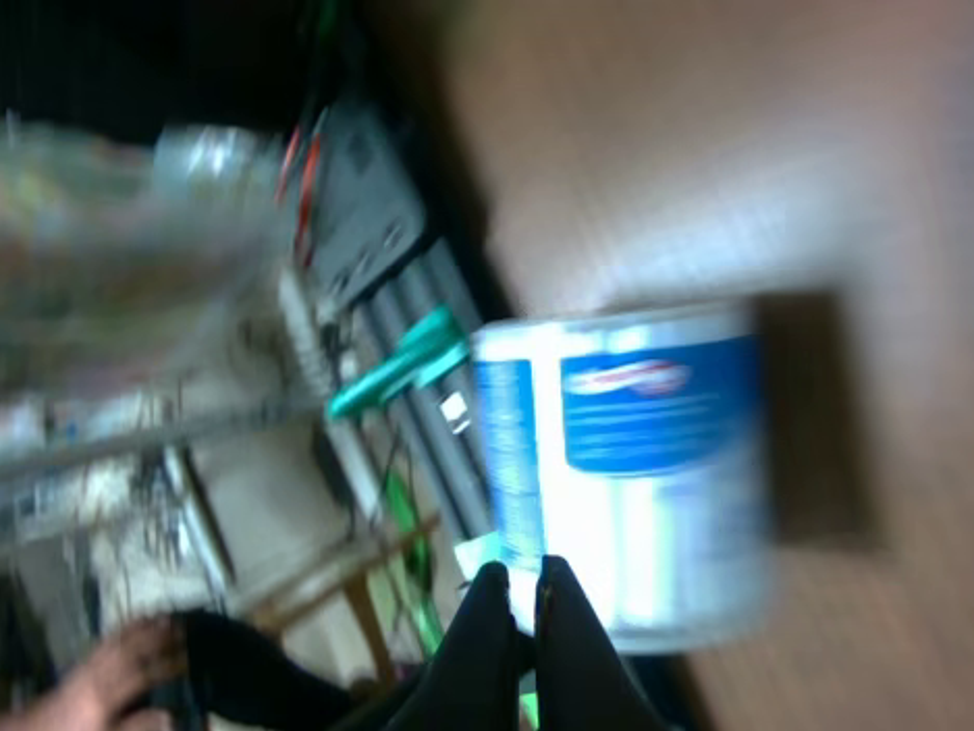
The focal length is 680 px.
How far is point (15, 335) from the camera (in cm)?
137.4
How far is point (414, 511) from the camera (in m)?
1.613
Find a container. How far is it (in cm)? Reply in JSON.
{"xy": [617, 395], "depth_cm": 16.3}
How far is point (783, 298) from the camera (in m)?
0.201
